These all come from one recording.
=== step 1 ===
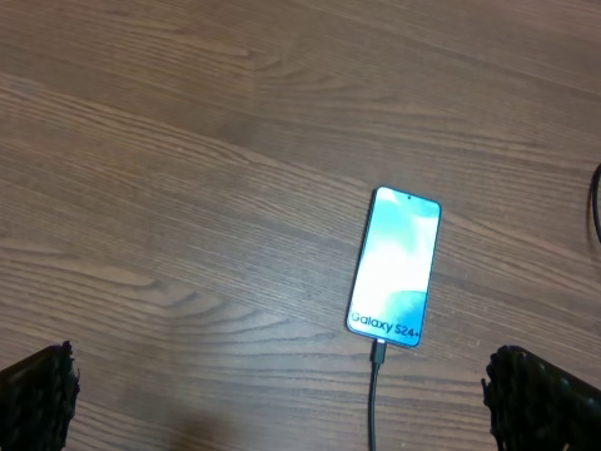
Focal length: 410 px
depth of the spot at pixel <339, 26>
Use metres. 0.506 m.
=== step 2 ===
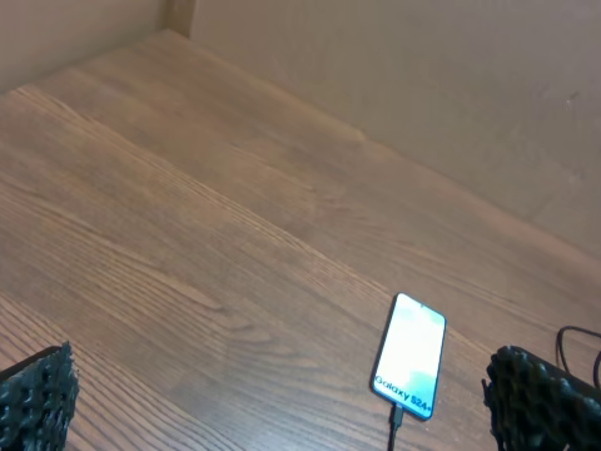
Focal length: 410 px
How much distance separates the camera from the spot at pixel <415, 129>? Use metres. 0.828 m.
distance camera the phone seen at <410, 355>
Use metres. 0.513 m.
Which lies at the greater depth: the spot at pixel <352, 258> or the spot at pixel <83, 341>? The spot at pixel <352, 258>.
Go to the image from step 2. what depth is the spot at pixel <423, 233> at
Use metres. 0.699 m.
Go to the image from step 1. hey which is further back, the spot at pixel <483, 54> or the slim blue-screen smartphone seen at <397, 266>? The spot at pixel <483, 54>.
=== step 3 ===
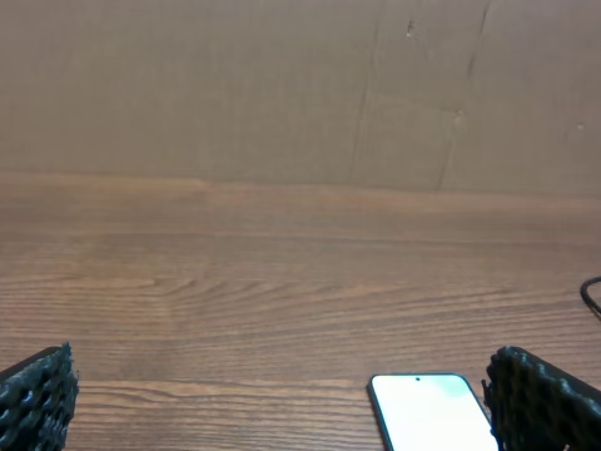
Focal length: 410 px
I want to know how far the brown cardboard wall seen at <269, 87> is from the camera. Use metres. 0.565 m.
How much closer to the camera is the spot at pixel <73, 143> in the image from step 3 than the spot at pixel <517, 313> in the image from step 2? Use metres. 0.085 m.
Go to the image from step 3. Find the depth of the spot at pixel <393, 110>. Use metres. 0.602 m.
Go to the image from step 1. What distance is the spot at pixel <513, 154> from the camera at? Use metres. 0.498 m.
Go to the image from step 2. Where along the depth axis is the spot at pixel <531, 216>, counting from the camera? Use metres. 0.844 m.
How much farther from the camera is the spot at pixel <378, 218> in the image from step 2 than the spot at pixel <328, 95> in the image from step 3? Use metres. 0.105 m.
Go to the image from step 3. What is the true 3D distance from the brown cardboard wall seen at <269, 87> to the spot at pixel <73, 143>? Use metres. 0.294 m.
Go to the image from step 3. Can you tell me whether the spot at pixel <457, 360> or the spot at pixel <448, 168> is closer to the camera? The spot at pixel <457, 360>.
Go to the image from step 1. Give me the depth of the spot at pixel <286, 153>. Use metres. 0.446 m.
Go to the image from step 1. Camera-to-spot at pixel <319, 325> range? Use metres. 0.402 m.
